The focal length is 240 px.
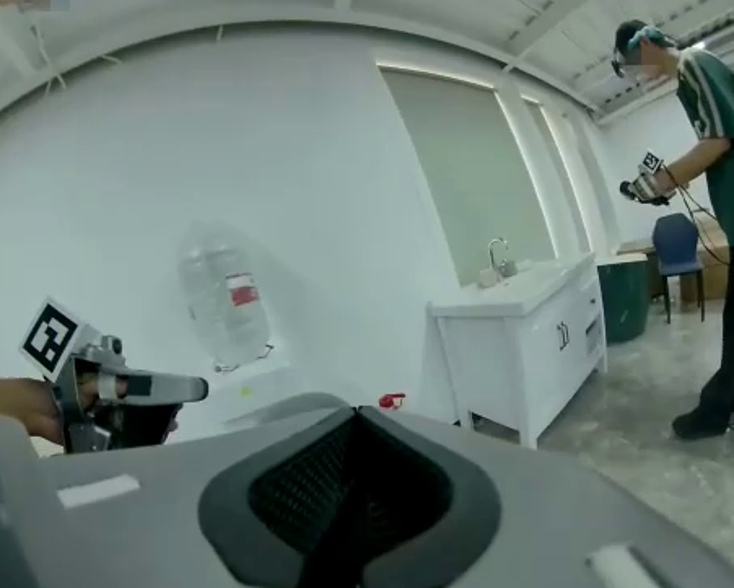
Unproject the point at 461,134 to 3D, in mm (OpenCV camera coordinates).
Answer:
(784, -1308, 1761)

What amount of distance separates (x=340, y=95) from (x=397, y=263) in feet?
3.50

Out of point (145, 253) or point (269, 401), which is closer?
point (269, 401)

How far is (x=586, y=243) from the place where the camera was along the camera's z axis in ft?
8.16

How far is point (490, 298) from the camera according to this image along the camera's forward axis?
1.05 m

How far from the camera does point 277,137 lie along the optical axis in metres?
1.07

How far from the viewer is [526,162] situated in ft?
7.15

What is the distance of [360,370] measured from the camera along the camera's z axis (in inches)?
44.59

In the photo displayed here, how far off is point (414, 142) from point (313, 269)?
1.17 meters

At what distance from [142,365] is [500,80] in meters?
3.73

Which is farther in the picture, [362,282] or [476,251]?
[476,251]

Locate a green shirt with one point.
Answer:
(723,204)

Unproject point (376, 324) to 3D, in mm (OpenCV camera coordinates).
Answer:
(47, 149, 1181)

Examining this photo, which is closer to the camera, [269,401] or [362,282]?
[269,401]

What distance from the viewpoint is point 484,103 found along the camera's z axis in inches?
79.09

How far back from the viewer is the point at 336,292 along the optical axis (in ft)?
3.68

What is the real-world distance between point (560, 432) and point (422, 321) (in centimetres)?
97.5

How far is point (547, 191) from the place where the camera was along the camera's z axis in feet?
7.07
